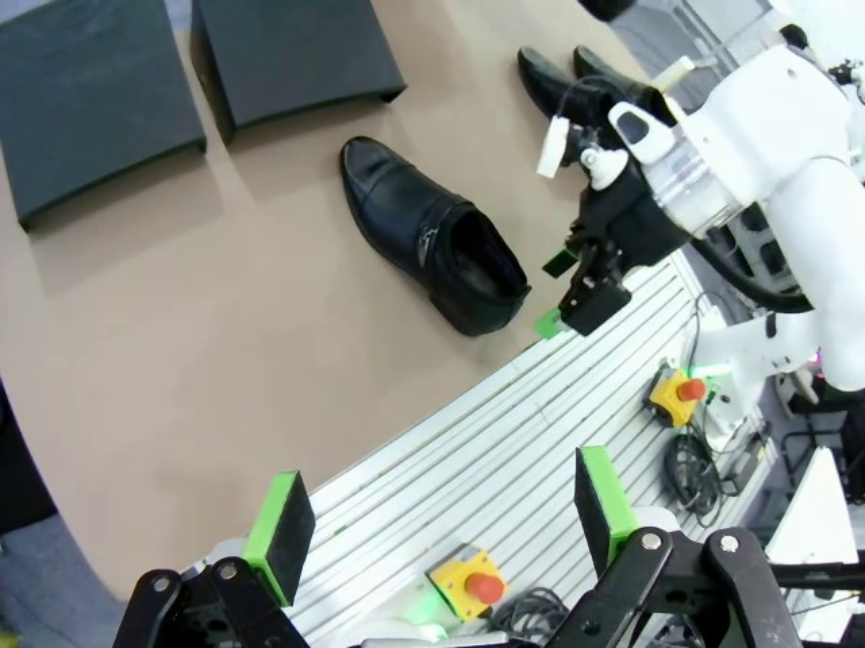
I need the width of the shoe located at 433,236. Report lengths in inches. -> 4.0 inches
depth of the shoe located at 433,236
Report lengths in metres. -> It's about 0.484 metres away.
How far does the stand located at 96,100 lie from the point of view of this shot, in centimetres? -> The depth is 36.5 centimetres.
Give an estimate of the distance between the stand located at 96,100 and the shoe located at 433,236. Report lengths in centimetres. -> Roughly 37.7 centimetres in a straight line.
